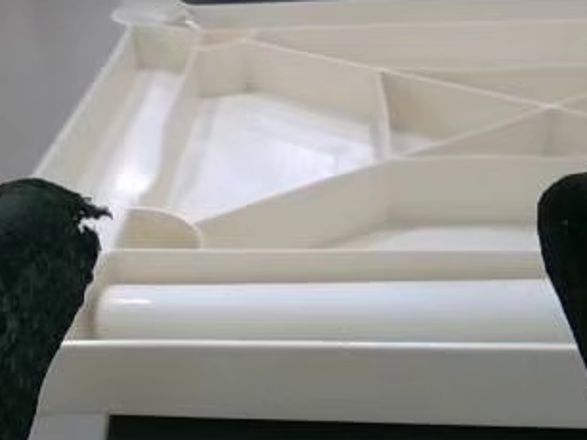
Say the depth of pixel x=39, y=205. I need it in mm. Roughly 92 millimeters
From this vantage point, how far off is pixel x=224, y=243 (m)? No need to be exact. Roughly 0.30 meters
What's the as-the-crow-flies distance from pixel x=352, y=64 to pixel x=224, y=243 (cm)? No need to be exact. Roughly 15 centimeters
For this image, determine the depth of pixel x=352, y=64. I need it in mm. Roughly 405 millimeters
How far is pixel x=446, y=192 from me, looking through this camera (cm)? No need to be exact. Roughly 32 centimeters
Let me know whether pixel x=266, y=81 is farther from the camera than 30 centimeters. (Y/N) Y
